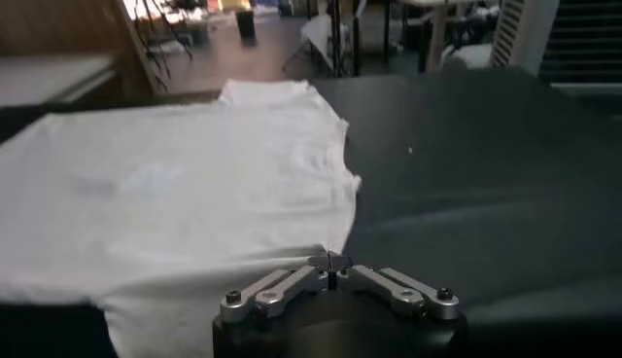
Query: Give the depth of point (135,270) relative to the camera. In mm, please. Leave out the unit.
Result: 316
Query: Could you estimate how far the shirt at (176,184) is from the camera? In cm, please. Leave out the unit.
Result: 43.6
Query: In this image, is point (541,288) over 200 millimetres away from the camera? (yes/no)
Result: Yes.
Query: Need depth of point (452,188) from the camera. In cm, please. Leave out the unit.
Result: 38.5
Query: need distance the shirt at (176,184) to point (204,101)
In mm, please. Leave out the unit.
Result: 292
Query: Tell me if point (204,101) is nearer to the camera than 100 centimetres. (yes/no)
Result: Yes.
